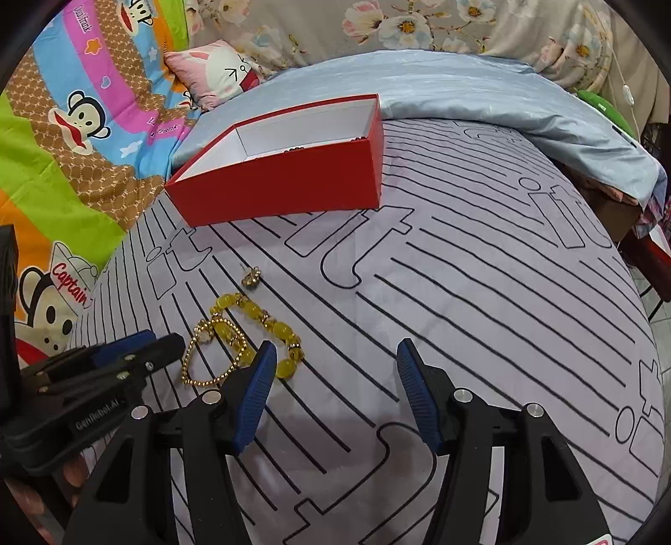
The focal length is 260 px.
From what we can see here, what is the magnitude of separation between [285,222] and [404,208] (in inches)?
4.30

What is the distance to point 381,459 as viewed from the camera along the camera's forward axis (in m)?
0.11

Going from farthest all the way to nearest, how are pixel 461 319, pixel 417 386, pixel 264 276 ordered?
pixel 264 276 → pixel 461 319 → pixel 417 386

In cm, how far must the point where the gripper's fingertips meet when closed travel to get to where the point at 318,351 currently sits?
2.9

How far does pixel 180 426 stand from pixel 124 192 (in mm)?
576

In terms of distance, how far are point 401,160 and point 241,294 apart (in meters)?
0.22

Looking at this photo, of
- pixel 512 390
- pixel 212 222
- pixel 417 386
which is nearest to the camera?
pixel 417 386

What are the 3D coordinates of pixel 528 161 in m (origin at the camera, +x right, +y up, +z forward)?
(0.238, 0.150, 0.231)

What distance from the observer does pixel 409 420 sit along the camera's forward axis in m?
0.12

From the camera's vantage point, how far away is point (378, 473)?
0.341 ft

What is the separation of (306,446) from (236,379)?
0.06 m

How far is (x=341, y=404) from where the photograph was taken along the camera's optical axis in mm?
131

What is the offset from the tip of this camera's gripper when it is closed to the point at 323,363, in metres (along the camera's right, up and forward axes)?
(-0.009, -0.012, 0.020)

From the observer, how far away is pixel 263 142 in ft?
1.17

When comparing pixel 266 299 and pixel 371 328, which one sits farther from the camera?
pixel 266 299

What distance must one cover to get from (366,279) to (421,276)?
3.8 cm

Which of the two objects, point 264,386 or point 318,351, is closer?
point 264,386

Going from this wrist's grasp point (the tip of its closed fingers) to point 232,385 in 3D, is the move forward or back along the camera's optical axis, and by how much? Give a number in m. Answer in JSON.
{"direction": "back", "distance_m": 0.045}

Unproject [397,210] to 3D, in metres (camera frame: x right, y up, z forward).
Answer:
(0.052, 0.063, 0.216)

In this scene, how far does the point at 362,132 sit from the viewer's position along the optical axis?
323 millimetres

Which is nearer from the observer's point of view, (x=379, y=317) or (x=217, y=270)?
(x=379, y=317)

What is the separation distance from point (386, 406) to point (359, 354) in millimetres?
35

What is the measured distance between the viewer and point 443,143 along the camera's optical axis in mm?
277

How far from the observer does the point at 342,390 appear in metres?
0.14

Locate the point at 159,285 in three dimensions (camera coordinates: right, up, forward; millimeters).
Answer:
(-186, -3, 227)

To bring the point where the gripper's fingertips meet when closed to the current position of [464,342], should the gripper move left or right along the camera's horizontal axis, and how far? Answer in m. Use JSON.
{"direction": "right", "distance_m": 0.073}

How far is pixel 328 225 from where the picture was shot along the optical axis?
0.22 metres
